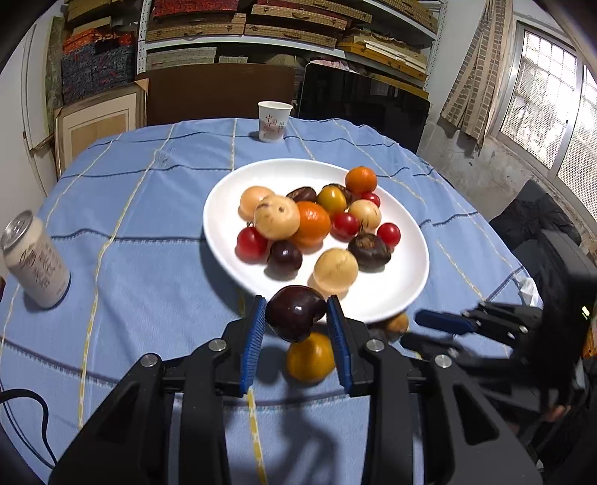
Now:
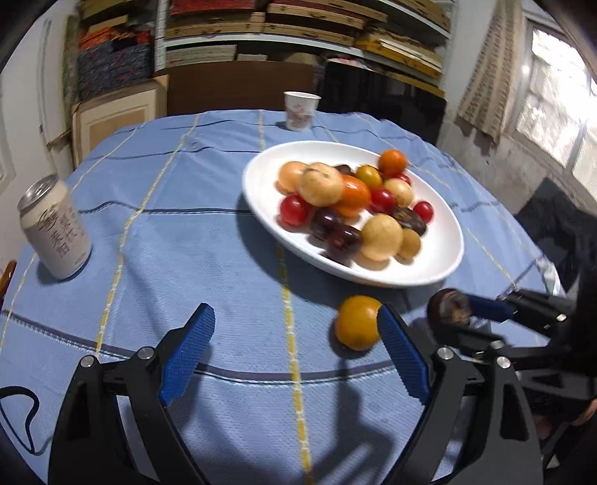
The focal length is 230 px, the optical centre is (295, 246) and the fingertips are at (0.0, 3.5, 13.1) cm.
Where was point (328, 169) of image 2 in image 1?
[284, 202]
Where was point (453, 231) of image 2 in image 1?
[420, 254]
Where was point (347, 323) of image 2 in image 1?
[296, 361]
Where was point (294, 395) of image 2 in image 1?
[249, 419]
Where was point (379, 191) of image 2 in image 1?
[342, 215]
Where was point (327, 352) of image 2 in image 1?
[281, 383]
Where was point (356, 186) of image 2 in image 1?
[316, 214]
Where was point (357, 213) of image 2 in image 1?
[318, 241]
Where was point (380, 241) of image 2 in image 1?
[335, 276]
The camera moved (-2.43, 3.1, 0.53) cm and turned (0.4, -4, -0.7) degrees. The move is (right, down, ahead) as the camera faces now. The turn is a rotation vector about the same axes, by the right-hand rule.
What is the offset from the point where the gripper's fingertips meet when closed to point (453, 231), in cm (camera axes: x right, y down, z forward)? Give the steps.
In image 1: (420, 254)
Lens distortion: too large to triangulate
Depth by eye ≈ 22.4 cm
Right of the camera ≈ 18.6 cm
Down from the camera ≈ -1.7 cm
From the fingertips = (right, down, depth) - fingertips = (18.6, -1.7, 22.4) - (0.0, 3.5, 13.1) = (18.6, -5.2, 9.3) cm
Between the fingers? no
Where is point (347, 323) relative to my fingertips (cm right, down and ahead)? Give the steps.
In image 1: (296, 361)
Lens distortion: too large to triangulate
Depth by eye ≈ 13.8 cm
Right of the camera ≈ 3.3 cm
Down from the camera ≈ 4.9 cm
From the fingertips = (right, down, depth) - fingertips = (3.3, 4.9, 13.8) - (0.0, 3.5, 13.1) = (3.3, 1.4, 0.7) cm
Between the fingers? maybe
